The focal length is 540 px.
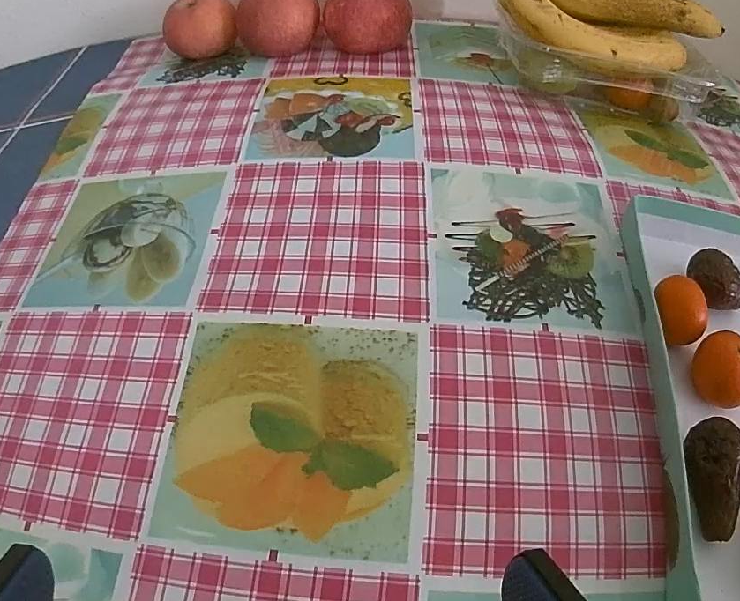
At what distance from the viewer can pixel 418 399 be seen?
0.804ft

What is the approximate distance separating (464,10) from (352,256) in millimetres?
353

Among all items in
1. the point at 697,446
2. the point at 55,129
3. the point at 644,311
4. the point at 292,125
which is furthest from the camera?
the point at 55,129

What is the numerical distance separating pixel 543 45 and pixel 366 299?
0.24m

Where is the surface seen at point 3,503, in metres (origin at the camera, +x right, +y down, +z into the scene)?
(-0.176, 0.095, 0.205)

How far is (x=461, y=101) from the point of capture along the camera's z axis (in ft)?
1.28

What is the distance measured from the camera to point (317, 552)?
20.1 cm

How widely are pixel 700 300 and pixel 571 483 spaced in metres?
0.12

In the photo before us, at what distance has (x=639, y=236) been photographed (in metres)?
0.27

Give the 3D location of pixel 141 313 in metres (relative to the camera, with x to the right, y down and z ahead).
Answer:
(-0.122, 0.005, 0.274)

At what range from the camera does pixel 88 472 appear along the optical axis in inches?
8.60

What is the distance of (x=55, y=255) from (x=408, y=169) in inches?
9.18

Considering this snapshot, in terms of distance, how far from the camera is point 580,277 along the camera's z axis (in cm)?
29.2

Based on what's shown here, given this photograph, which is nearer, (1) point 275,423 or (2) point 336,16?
(1) point 275,423

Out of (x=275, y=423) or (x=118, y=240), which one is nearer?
(x=275, y=423)

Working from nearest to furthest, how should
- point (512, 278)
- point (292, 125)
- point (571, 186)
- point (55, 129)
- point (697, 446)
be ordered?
point (697, 446), point (512, 278), point (571, 186), point (292, 125), point (55, 129)

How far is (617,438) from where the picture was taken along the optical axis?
233mm

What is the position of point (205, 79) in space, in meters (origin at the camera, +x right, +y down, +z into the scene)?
(-0.132, -0.196, 0.427)

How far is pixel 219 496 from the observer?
21.5 cm

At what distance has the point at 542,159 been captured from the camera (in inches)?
13.57

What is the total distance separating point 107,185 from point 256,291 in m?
0.16

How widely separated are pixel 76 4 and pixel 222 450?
1.774 ft

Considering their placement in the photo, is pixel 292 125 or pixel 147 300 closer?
pixel 147 300
